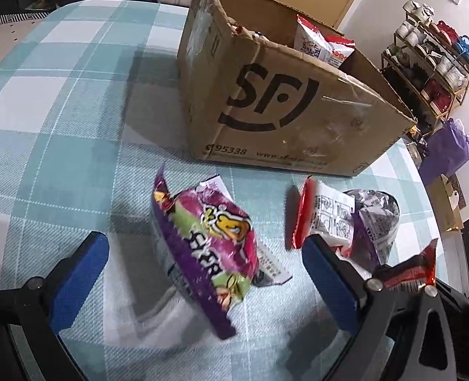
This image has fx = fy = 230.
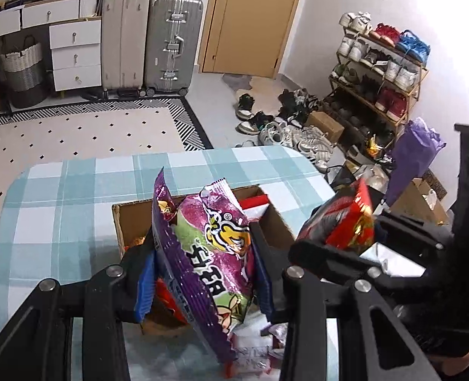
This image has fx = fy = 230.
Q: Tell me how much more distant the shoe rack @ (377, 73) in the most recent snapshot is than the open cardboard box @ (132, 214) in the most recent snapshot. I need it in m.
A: 0.913 meters
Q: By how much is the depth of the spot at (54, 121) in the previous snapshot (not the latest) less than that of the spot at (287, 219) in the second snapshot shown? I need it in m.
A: 0.309 meters
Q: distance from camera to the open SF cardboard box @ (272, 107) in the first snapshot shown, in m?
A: 0.139 meters
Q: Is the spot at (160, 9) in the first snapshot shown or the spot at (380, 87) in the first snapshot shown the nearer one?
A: the spot at (380, 87) in the first snapshot shown
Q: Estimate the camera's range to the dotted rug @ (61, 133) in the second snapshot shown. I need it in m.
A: 1.066 meters
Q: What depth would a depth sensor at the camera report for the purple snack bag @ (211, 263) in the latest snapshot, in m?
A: 0.093 meters
